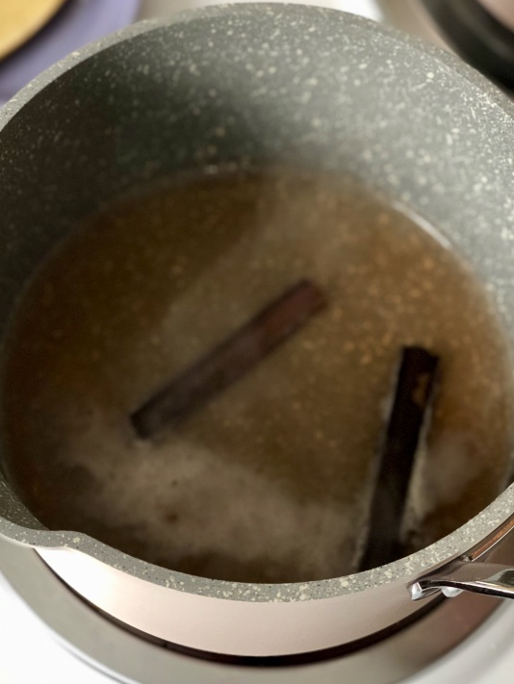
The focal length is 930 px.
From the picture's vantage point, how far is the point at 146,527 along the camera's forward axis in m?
0.42

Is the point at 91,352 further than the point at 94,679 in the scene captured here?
Yes

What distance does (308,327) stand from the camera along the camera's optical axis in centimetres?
47

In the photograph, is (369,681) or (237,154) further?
(237,154)

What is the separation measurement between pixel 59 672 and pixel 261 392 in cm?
16

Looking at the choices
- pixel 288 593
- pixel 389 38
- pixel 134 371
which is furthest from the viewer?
pixel 134 371

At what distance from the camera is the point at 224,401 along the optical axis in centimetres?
45

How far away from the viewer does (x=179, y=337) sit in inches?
18.4

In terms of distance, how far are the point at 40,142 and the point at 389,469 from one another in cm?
21

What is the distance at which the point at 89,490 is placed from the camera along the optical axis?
0.42 metres

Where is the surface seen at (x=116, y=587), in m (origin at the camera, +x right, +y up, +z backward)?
(-0.05, -0.08, -0.31)

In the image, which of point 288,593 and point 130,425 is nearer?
point 288,593

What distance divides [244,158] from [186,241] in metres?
0.05

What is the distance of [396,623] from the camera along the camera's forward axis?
15.4 inches

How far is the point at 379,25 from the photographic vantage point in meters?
0.37

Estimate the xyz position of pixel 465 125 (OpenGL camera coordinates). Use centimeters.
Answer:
(9, 9, -41)

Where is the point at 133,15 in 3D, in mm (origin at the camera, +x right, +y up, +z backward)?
(-65, 170, -489)

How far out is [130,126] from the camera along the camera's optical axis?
0.45 metres

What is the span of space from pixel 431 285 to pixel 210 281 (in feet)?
0.37

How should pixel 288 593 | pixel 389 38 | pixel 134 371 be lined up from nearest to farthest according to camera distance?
pixel 288 593 → pixel 389 38 → pixel 134 371

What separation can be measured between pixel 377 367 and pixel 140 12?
23cm

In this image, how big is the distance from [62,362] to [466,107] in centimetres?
22

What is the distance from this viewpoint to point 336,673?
1.27 ft
